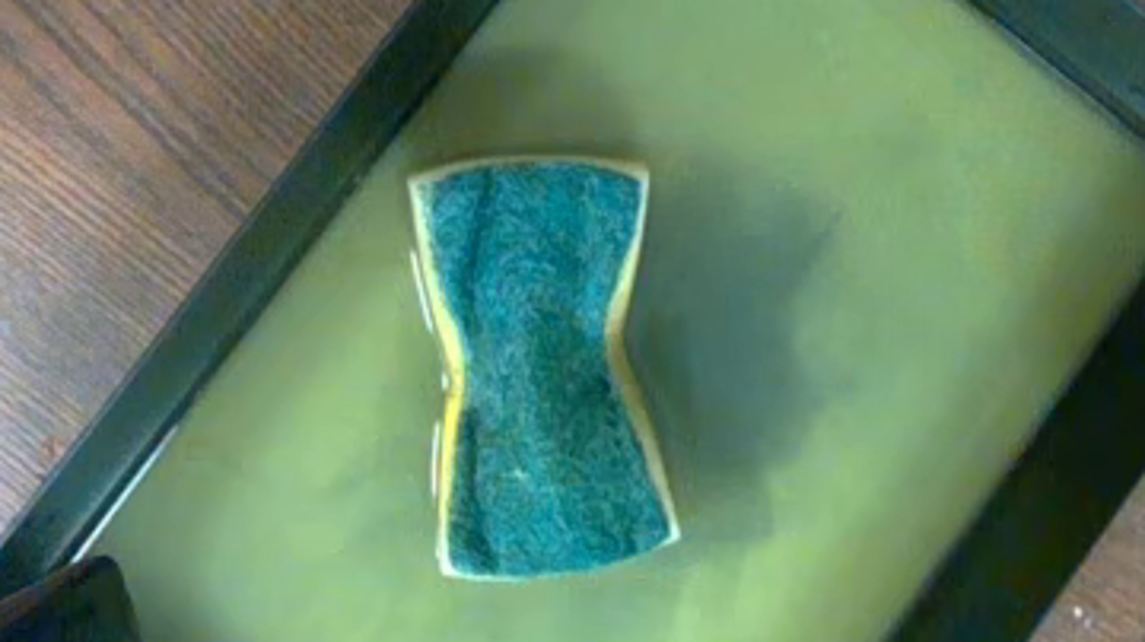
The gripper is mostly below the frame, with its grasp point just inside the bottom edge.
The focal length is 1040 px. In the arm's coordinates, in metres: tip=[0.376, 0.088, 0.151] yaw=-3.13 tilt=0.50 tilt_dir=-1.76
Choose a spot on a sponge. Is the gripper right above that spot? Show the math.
Sponge: pixel (555, 487)
Spot straight below the gripper: (583, 418)
Error right in the image ≈ -0.006 m
Error up in the image ≈ -0.015 m
Image right, in the arm's axes = (cos(yaw), sin(yaw)) = (cos(-3.13), sin(-3.13)) = (-1.000, -0.012)
Image up, in the arm's axes = (-sin(yaw), cos(yaw)) = (0.012, -1.000)
Move = error right × image right + error up × image up = -0.006 × (-1.000, -0.012) + (-0.015) × (0.012, -1.000) = (0.006, 0.015) m
New position = tip + move = (0.376, 0.088) + (0.006, 0.015) = (0.382, 0.103) m
Length of the move = √(0.006² + 0.015²) = 0.016 m
Lined up (within 0.02 m)? 0.016 < 0.02, so yes
